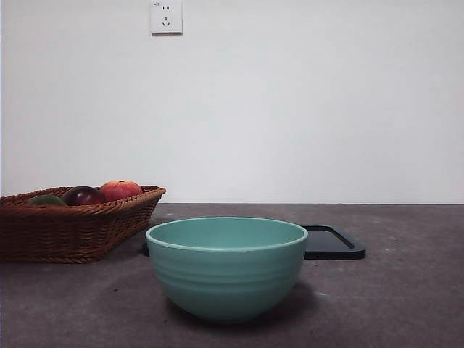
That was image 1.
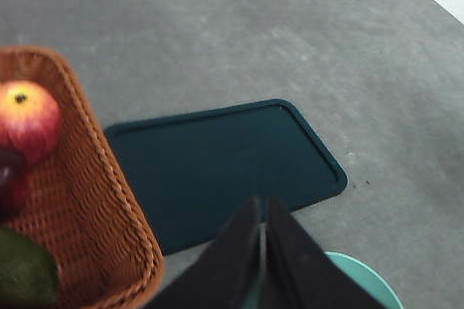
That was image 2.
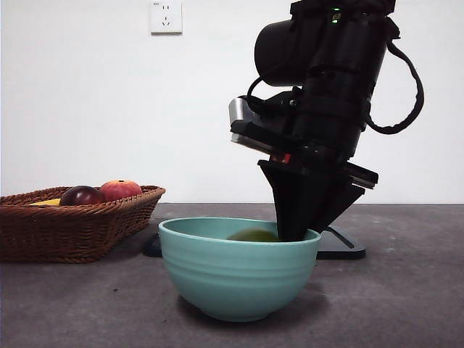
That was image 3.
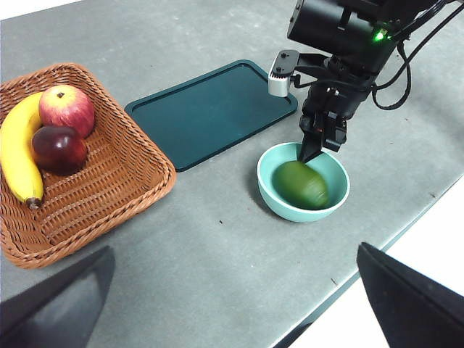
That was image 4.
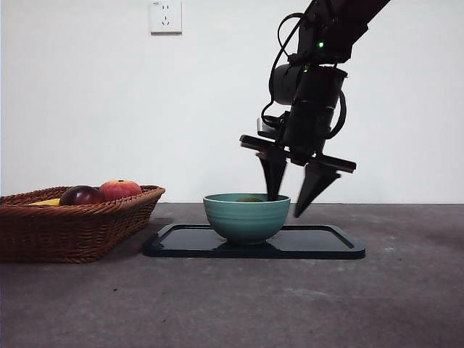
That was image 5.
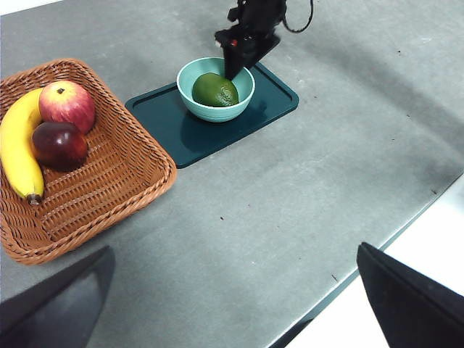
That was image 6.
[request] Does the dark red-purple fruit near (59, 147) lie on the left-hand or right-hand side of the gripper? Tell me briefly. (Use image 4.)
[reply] To grasp the dark red-purple fruit near (59, 147), the jaws have to slide left.
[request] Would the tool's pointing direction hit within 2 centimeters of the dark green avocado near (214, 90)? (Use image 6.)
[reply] No.
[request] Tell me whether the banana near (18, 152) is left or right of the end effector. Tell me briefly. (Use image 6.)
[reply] Relative to the end effector, the banana near (18, 152) falls on the left.
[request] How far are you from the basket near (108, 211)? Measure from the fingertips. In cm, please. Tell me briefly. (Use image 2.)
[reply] The gap between the jaw tips and the basket near (108, 211) is about 29.7 centimeters.
